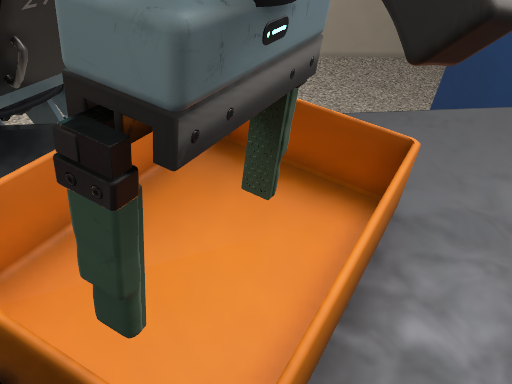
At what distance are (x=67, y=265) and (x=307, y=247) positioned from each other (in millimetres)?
223

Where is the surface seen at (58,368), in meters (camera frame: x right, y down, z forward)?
(-0.104, 0.093, 0.241)

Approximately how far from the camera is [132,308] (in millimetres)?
179

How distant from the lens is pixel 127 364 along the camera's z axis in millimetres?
335

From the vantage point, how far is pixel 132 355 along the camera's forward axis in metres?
0.34

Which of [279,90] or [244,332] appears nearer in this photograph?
[279,90]

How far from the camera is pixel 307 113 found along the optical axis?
1.713ft

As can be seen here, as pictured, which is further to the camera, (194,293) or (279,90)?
(194,293)

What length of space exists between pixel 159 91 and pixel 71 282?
0.31 metres

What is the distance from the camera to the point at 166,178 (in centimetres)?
51.7

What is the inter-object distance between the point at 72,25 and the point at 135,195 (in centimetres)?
5.4

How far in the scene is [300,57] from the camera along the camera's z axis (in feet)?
0.65

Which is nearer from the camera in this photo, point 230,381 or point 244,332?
point 230,381

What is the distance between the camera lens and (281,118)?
246 mm

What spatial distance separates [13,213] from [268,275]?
222 millimetres

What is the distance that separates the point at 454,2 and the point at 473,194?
52.1cm

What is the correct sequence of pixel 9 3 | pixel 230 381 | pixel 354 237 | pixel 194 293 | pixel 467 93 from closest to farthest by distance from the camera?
pixel 230 381 → pixel 194 293 → pixel 354 237 → pixel 9 3 → pixel 467 93

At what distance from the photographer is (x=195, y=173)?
1.742ft

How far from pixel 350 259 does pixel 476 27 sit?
0.786 ft

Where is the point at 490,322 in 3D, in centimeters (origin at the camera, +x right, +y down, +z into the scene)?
(21.1, 11.7, 41.1)

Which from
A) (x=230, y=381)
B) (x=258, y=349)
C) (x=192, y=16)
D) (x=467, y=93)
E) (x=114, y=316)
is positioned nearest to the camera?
(x=192, y=16)

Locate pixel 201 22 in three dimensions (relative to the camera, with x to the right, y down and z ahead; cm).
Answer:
(-1.5, -4.6, 12.3)

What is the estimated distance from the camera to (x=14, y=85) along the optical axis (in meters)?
0.74
